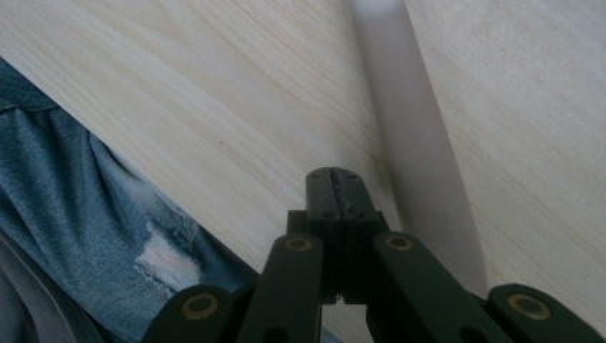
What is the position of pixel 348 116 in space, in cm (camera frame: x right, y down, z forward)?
(1.8, -2.1, 12.2)

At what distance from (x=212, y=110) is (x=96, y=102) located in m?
0.057

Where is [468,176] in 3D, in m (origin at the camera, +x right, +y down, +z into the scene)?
(0.063, 0.002, 0.119)

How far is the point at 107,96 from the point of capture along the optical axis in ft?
0.456

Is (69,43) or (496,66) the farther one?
(69,43)

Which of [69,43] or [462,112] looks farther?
[69,43]

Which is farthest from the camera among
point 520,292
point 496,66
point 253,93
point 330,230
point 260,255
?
point 260,255

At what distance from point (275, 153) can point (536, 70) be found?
3.85 inches

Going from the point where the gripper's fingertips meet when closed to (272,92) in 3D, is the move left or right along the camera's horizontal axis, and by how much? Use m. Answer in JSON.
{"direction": "left", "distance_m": 0.021}

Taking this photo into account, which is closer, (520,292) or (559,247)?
(520,292)

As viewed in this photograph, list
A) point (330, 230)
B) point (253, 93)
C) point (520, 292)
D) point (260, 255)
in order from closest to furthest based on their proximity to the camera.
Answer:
point (520, 292)
point (330, 230)
point (253, 93)
point (260, 255)

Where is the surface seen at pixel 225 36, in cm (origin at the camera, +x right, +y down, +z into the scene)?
(-3.0, -5.2, 11.9)

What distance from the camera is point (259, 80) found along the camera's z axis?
12.2 centimetres

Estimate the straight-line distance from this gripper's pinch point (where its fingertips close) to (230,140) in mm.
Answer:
49

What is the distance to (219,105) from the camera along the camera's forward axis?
0.130 meters

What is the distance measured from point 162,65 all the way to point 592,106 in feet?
0.521

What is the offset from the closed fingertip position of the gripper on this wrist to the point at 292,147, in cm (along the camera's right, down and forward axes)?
(-1.3, -1.6, 1.8)

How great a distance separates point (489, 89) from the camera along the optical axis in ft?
0.352

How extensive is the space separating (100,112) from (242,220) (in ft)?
0.269

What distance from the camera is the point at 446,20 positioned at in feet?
0.339

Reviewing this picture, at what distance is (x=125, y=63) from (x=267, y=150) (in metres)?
0.072

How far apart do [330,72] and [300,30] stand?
18 millimetres

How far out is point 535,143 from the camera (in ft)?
0.362

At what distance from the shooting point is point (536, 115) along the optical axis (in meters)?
0.107

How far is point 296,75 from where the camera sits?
0.119 meters

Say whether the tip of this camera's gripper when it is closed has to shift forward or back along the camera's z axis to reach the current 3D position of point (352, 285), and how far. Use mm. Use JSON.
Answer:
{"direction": "back", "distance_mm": 34}

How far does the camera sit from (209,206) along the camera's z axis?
14.6cm
